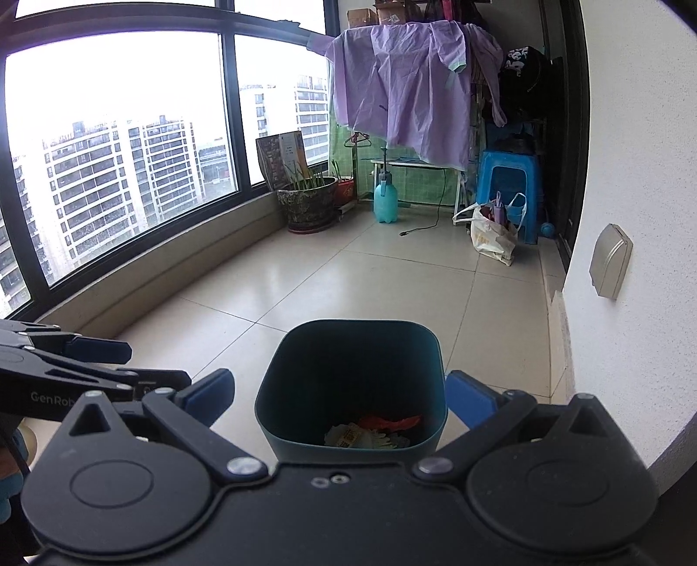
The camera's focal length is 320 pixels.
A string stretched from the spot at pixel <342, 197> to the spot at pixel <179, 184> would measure 92.6cm.
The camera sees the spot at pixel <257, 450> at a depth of 59.3cm.
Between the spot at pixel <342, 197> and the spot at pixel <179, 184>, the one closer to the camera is the spot at pixel <179, 184>.
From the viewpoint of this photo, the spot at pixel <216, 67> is 115.2cm away.
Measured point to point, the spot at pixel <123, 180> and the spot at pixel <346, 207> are 120.0cm apart.
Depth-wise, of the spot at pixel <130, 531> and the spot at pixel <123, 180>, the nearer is the spot at pixel <130, 531>.
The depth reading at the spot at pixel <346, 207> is 179.9cm.
